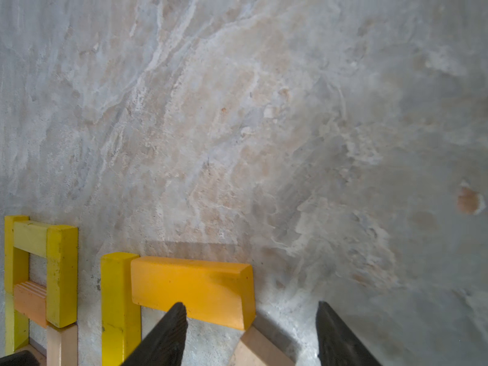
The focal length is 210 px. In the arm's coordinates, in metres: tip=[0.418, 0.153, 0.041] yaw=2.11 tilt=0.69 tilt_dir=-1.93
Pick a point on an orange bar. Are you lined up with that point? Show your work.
Orange bar: at (29, 292)
Spot straight below the gripper: (270, 290)
Offset right in the image ≈ -0.287 m
Offset up in the image ≈ -0.047 m
Image right, in the arm's axes = (cos(yaw), sin(yaw)) = (cos(2.11), sin(2.11)) = (-0.513, 0.858)
Image up, in the arm's axes = (-sin(yaw), cos(yaw)) = (-0.858, -0.513)
Move = offset right × image right + offset up × image up = -0.287 × (-0.513, 0.858) + (-0.047) × (-0.858, -0.513) = (0.188, -0.222) m
New position = tip + move = (0.418, 0.153) + (0.188, -0.222) = (0.606, -0.069) m
Length of the move = √(0.188² + (-0.222)²) = 0.291 m
Lined up (within 0.02 m)? 0.291 ≥ 0.02, so no
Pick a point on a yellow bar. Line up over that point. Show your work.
Yellow bar: at (62, 234)
Spot straight below the gripper: (270, 290)
Offset right in the image ≈ -0.208 m
Offset up in the image ≈ 0.020 m
Image right, in the arm's axes = (cos(yaw), sin(yaw)) = (cos(2.11), sin(2.11)) = (-0.513, 0.858)
Image up, in the arm's axes = (-sin(yaw), cos(yaw)) = (-0.858, -0.513)
Move = offset right × image right + offset up × image up = -0.208 × (-0.513, 0.858) + 0.020 × (-0.858, -0.513) = (0.090, -0.189) m
New position = tip + move = (0.418, 0.153) + (0.090, -0.189) = (0.508, -0.036) m
Length of the move = √(0.090² + (-0.189)²) = 0.209 m
Already lined up (within 0.02 m)? 0.209 ≥ 0.02, so no
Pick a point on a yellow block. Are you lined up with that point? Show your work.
Yellow block: at (212, 287)
Spot straight below the gripper: (270, 290)
Offset right in the image ≈ -0.028 m
Offset up in the image ≈ 0.003 m
Image right, in the arm's axes = (cos(yaw), sin(yaw)) = (cos(2.11), sin(2.11)) = (-0.513, 0.858)
Image up, in the arm's axes = (-sin(yaw), cos(yaw)) = (-0.858, -0.513)
Move = offset right × image right + offset up × image up = -0.028 × (-0.513, 0.858) + 0.003 × (-0.858, -0.513) = (0.012, -0.026) m
New position = tip + move = (0.418, 0.153) + (0.012, -0.026) = (0.430, 0.127) m
Length of the move = √(0.012² + (-0.026)²) = 0.029 m
Lined up (within 0.02 m)? 0.029 ≥ 0.02, so no
